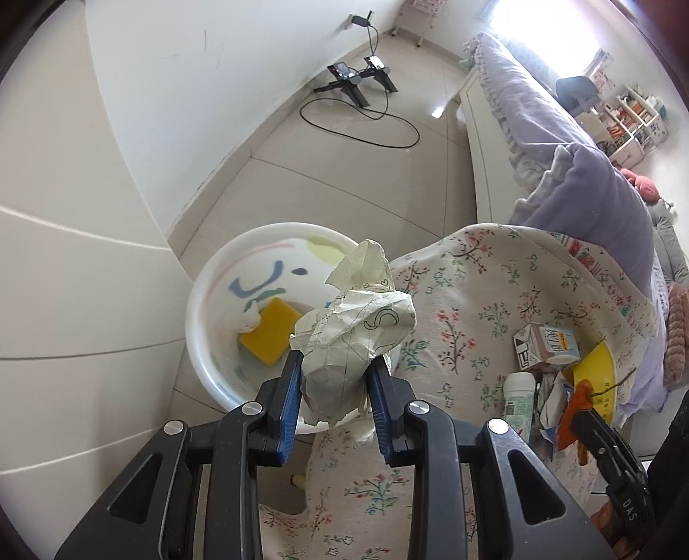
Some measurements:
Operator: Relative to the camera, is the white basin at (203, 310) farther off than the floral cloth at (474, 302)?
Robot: no
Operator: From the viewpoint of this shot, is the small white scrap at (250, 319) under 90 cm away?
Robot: yes
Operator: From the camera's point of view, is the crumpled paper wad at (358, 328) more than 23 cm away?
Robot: no
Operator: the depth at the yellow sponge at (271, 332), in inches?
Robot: 14 in
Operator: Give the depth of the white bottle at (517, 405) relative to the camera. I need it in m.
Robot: 0.21 m
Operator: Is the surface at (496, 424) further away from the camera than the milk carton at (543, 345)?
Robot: no
